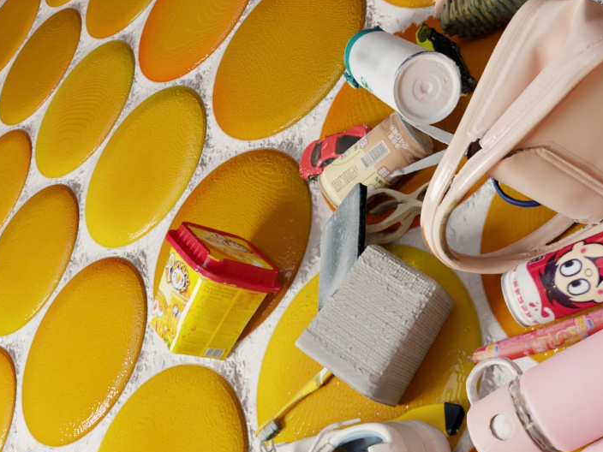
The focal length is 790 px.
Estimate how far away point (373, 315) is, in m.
0.660
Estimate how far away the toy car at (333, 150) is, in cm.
89.2
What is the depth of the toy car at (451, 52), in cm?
82.5
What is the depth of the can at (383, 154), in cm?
82.1
